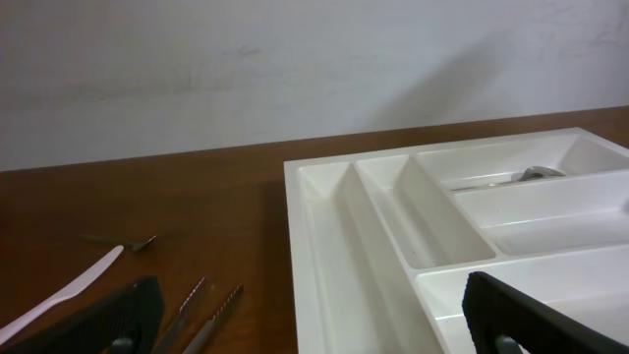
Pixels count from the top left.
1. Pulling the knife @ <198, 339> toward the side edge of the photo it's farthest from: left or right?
Right.
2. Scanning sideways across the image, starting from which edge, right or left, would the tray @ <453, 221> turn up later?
Left.
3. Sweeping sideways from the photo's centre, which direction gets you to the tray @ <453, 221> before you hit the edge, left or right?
Right.
